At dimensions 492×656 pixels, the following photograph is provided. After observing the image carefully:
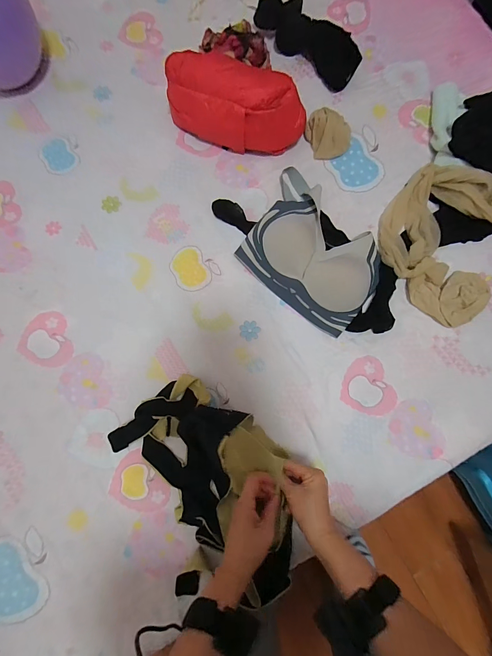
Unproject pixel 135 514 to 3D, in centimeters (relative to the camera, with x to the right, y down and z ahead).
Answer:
(-18.6, 31.4, 50.7)

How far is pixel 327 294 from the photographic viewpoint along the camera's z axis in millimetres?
555

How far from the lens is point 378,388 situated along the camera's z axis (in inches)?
21.48

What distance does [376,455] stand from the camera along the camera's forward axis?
0.53m

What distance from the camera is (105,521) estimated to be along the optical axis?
0.51 metres

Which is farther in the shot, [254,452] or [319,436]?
[319,436]

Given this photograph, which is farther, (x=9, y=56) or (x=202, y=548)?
(x=9, y=56)

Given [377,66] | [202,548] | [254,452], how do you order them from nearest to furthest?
1. [254,452]
2. [202,548]
3. [377,66]

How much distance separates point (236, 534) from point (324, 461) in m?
0.20

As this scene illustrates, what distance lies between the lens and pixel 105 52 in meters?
0.68

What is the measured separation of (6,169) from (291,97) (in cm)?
59.3

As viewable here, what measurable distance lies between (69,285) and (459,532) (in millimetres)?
1298

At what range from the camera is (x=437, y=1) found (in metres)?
0.69

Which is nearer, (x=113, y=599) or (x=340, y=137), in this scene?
(x=113, y=599)

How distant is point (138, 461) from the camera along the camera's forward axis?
521mm

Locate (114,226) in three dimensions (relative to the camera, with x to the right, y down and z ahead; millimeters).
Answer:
(-264, -203, 604)

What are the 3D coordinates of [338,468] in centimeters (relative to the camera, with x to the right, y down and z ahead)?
(16.2, 24.5, 52.6)

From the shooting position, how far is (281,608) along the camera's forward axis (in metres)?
0.97

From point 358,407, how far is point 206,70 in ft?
2.19

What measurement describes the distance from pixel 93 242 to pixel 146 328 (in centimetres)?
20.8

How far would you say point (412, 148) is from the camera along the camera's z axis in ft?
2.08

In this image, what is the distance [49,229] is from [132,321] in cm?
26.0

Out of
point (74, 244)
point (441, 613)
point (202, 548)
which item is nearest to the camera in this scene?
point (202, 548)
